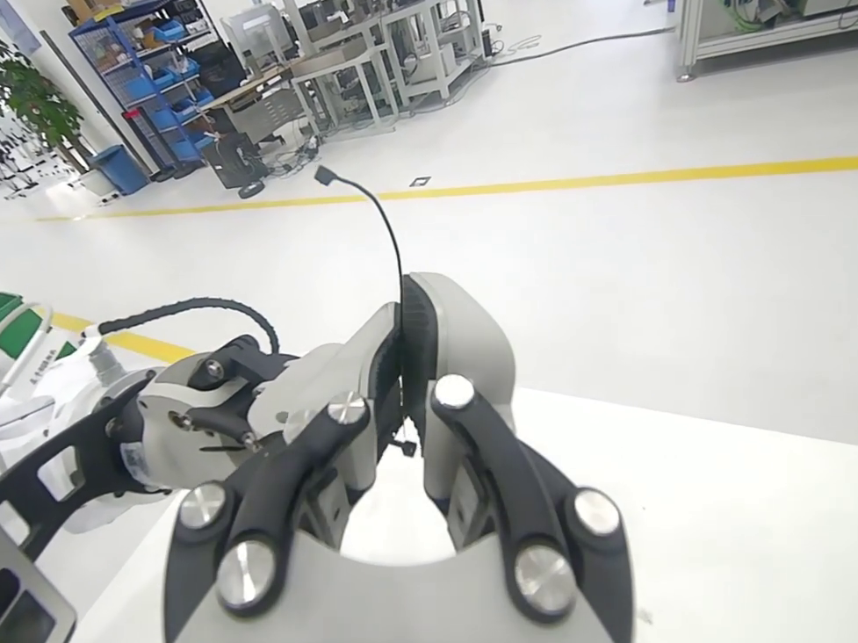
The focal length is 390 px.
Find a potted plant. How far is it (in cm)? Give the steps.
Position in the image: (18, 84)
Endpoints: (14, 117), (48, 79)
Apparent size = √((48 - 14)² + (117 - 79)²) = 51 px
Actual size ≈ 63.1 cm
Depth = focal length × actual size / apparent size = 390 × 63.1 / 51 = 482.5 cm
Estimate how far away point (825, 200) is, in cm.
140.1
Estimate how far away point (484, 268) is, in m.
1.761
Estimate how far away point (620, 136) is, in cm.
220.8
